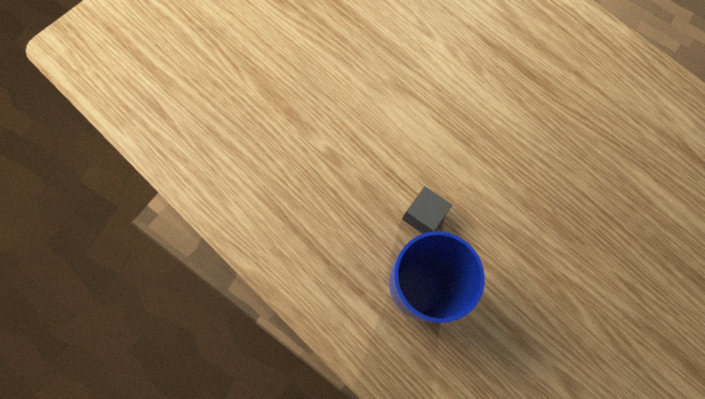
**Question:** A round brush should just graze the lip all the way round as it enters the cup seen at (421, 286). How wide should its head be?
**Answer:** 56 millimetres

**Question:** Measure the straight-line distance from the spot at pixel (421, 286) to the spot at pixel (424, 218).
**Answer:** 59 millimetres

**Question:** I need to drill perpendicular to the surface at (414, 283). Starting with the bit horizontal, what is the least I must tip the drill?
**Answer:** 90 deg

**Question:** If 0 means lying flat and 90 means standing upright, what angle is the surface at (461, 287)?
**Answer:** 86 deg

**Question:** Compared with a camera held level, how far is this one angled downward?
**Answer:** 74 deg

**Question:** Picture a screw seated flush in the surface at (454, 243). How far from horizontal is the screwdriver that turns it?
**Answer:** 1 deg

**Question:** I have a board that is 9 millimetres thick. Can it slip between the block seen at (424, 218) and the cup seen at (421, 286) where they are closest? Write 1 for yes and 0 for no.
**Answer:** 1

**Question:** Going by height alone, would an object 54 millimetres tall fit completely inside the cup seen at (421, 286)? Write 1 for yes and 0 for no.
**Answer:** 1

